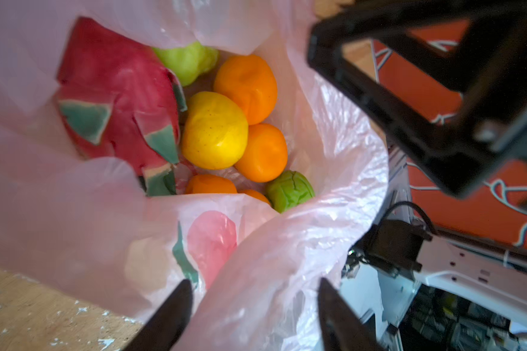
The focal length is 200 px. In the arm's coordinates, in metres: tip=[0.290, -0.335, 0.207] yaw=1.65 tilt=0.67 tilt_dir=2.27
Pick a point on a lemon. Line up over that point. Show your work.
Lemon: pixel (214, 131)
Spot straight below the gripper: (170, 205)
Gap right in the image: about 0.027 m
Gap up in the image: about 0.080 m
Image right, in the arm's axes = (cos(yaw), sin(yaw)) = (cos(1.65), sin(1.65)) = (-0.079, 0.997)
Image up, in the arm's axes = (-sin(yaw), cos(yaw)) = (-0.997, -0.079)
Move = gap right * image right + gap up * image up = 0.027 * (-0.079, 0.997) + 0.080 * (-0.997, -0.079) = (-0.082, 0.021) m
New position = tip + move = (0.290, -0.335) + (-0.082, 0.021) = (0.208, -0.314) m
Distance to move = sqrt((-0.082)^2 + 0.021^2) = 0.085 m
Lined up before the move (within 0.02 m)? 0.085 >= 0.02, so no
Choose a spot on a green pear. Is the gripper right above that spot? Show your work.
Green pear: pixel (188, 63)
Spot straight below the gripper: (170, 205)
Gap right in the image: about 0.009 m
Gap up in the image: about 0.138 m
Image right, in the arm's axes = (cos(yaw), sin(yaw)) = (cos(1.65), sin(1.65)) = (-0.079, 0.997)
Image up, in the arm's axes = (-sin(yaw), cos(yaw)) = (-0.997, -0.079)
Move = gap right * image right + gap up * image up = 0.009 * (-0.079, 0.997) + 0.138 * (-0.997, -0.079) = (-0.138, -0.002) m
New position = tip + move = (0.290, -0.335) + (-0.138, -0.002) = (0.152, -0.337) m
Distance to move = sqrt((-0.138)^2 + (-0.002)^2) = 0.138 m
Lined up (within 0.02 m)? 0.138 >= 0.02, so no
